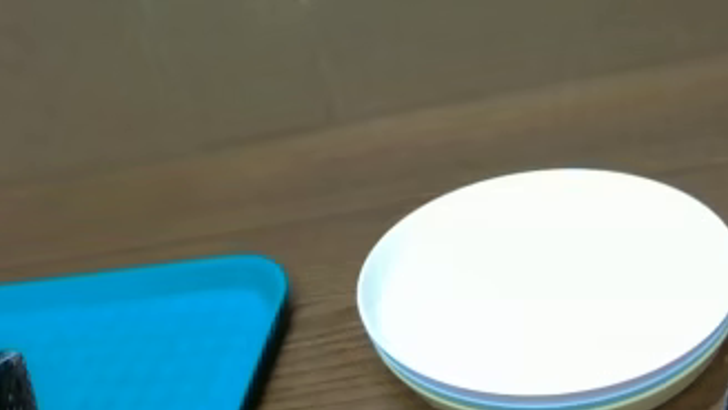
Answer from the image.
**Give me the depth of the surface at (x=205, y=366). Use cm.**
41.2 centimeters

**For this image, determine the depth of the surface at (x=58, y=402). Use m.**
0.420 meters

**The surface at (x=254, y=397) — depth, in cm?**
38.6 centimeters

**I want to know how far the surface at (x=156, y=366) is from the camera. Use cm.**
42.3 centimeters

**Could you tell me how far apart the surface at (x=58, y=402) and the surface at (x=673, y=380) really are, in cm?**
32.4 centimeters

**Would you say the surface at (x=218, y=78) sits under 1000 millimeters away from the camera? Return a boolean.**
true

